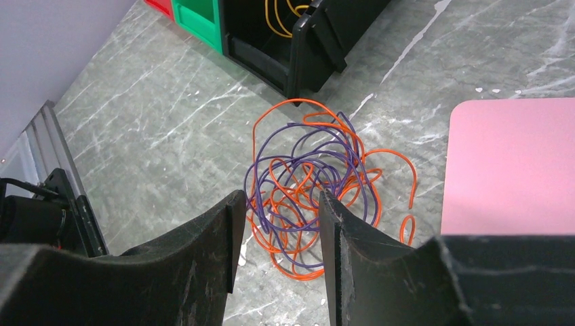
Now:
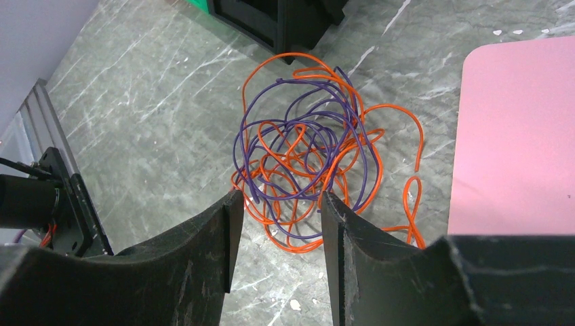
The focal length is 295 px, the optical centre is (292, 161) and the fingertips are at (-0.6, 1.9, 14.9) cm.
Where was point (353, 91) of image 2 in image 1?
[354, 134]
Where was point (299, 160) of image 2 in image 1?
[304, 193]
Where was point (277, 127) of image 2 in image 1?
[285, 162]
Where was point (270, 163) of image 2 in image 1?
[278, 195]
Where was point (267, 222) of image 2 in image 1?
[273, 250]
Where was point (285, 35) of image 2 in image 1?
[295, 82]
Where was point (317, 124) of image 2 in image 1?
[322, 162]
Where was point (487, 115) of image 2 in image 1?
[471, 161]
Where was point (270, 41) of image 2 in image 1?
[280, 85]
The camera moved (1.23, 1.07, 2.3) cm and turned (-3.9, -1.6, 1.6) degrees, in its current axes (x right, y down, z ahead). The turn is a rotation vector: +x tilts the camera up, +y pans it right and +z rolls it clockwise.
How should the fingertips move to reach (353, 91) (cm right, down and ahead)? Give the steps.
In image 1: (354, 134)
Lens distortion: small
Corrected for the turn = (354, 134) rotated by (3.9, 1.6, -1.6) degrees = (362, 111)
Parallax in y = 111 - 91 = 20 px
Pixels from centre = 111 - 161 = -50 px
Depth = (focal length · move down - pixels from centre · move ahead) / parallax = (295 · 1.07 - (-50) · 2.3) / 20 = (315.65 - (-115)) / 20 = 430.65 / 20 = 21.5 cm
Right of the camera = (x - centre x) · depth / focal length = (353 - 292) · 21.5 / 295 = 4.4 cm
Down from the camera = (y - centre y) · depth / focal length = (91 - 161) · 21.5 / 295 = -5.1 cm
Offset = (right, down, depth) - fingertips = (4.4, -5.1, 21.5) - (-0.6, 1.9, 14.9) = (5.0, -7.0, 6.6) cm
Is that point where the fingertips would close? no
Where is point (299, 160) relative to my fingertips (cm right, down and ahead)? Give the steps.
In image 1: (304, 193)
Lens distortion: small
Corrected for the turn = (304, 193) rotated by (3.9, 1.6, -1.6) degrees = (313, 172)
Parallax in x = 313 - 299 = 14 px
Pixels from centre = 313 - 292 = 21 px
Depth = (focal length · move right - pixels from centre · move ahead) / parallax = (295 · 1.23 - 21 · 2.3) / 14 = (362.85 - 48.3) / 14 = 314.55 / 14 = 22.5 cm
Right of the camera = (x - centre x) · depth / focal length = (299 - 292) · 22.5 / 295 = 0.5 cm
Down from the camera = (y - centre y) · depth / focal length = (160 - 161) · 22.5 / 295 = -0.1 cm
Offset = (right, down, depth) - fingertips = (0.5, -0.1, 22.5) - (-0.6, 1.9, 14.9) = (1.1, -2.0, 7.6) cm
Is that point where the fingertips would close? no
